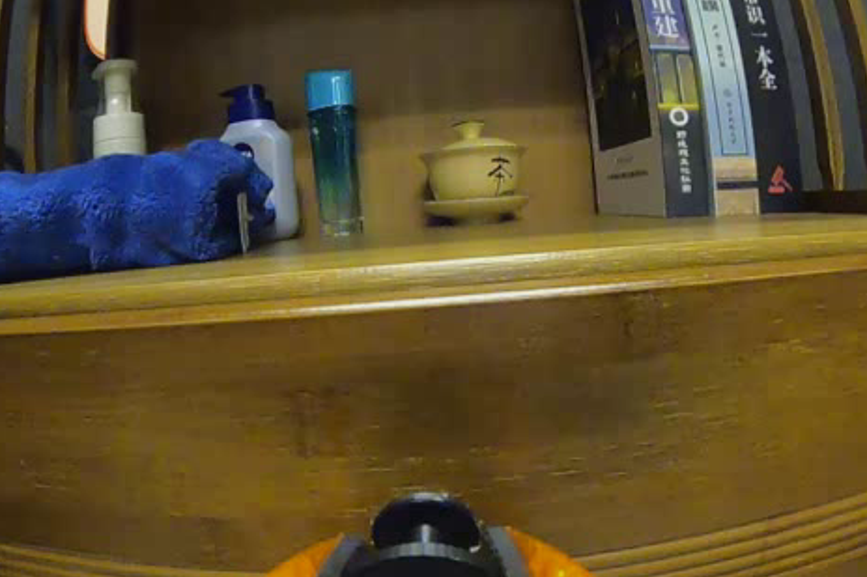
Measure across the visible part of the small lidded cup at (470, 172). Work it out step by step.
Actual span ≈ 7.5 cm
Endpoints: (426, 172), (520, 172)
Apparent span = 520 − 426 = 94 px
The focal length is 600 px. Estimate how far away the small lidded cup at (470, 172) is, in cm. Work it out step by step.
Distance = focal length × actual span ÷ apparent span = 600 × 7.5 ÷ 94 = 47.9 cm
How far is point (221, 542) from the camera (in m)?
0.15
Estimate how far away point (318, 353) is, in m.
0.14
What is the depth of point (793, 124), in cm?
33.5
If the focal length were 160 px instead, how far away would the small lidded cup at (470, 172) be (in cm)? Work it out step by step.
Distance = focal length × actual span ÷ apparent span = 160 × 7.5 ÷ 94 = 12.8 cm
